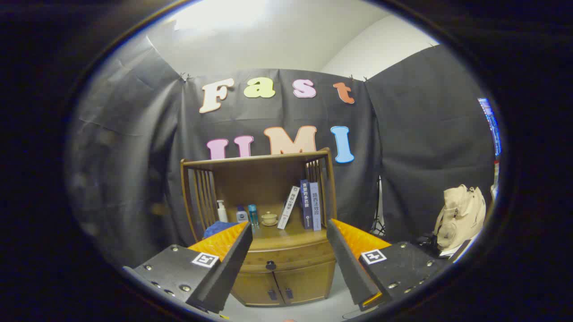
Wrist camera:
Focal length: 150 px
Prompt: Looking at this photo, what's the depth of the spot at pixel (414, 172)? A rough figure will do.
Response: About 0.78 m

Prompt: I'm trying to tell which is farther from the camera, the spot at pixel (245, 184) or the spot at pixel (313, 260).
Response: The spot at pixel (245, 184)

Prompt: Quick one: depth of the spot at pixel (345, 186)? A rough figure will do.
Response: About 0.96 m

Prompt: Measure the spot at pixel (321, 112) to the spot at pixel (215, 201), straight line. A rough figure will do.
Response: About 1.00 m

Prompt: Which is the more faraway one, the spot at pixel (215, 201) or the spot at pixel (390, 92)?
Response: The spot at pixel (390, 92)

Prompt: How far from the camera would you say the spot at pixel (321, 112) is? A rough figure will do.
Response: About 1.03 m

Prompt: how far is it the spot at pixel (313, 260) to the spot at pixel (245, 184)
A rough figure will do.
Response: About 0.57 m

